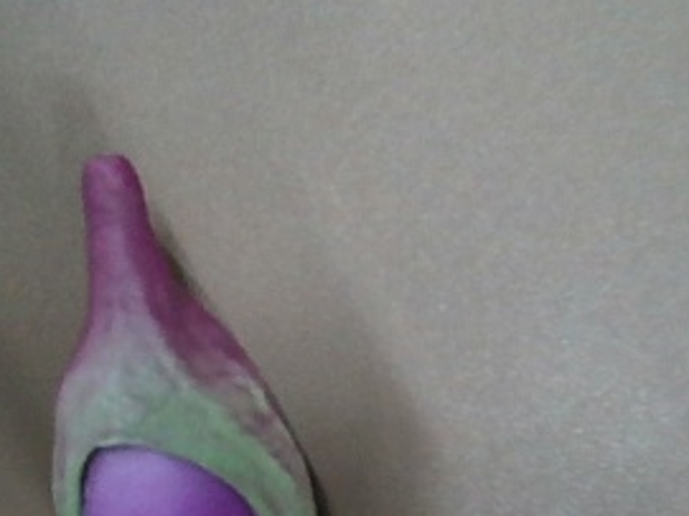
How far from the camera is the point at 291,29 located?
16.0 cm

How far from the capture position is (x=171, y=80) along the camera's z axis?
0.523ft

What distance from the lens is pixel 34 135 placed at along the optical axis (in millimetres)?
159

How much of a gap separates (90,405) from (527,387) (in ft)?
0.25

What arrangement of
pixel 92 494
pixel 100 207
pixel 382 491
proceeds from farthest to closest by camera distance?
pixel 382 491
pixel 100 207
pixel 92 494

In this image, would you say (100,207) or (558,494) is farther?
(558,494)

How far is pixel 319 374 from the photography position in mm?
164

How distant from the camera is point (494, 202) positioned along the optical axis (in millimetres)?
164

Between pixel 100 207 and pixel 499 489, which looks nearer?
pixel 100 207

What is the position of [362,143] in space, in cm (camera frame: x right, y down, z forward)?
(0.3, -1.8, 16.2)

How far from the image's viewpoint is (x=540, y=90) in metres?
0.16

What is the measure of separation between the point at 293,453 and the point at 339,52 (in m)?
0.06

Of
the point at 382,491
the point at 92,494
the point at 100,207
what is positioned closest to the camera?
the point at 92,494

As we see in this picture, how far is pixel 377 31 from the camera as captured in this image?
161 millimetres

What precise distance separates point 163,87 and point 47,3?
0.072 ft

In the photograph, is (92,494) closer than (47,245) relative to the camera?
Yes

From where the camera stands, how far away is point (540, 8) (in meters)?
0.16

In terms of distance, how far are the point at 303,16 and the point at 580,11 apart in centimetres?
4.3

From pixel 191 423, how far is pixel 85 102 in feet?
0.20

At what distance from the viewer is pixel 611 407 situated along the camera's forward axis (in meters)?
0.17

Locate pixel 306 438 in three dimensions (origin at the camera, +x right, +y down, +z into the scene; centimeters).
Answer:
(-0.6, 3.1, 16.5)

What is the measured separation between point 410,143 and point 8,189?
0.213 feet

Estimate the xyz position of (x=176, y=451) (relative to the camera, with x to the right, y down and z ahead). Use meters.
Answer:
(-0.022, 0.025, 0.125)
